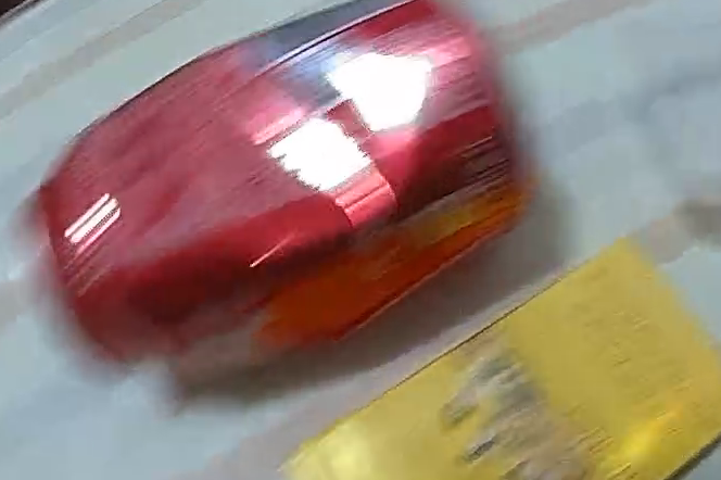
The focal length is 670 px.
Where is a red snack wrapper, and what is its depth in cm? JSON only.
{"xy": [264, 200], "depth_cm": 14.9}
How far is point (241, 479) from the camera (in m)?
0.177
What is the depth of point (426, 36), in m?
0.153
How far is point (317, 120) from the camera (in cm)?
15.0
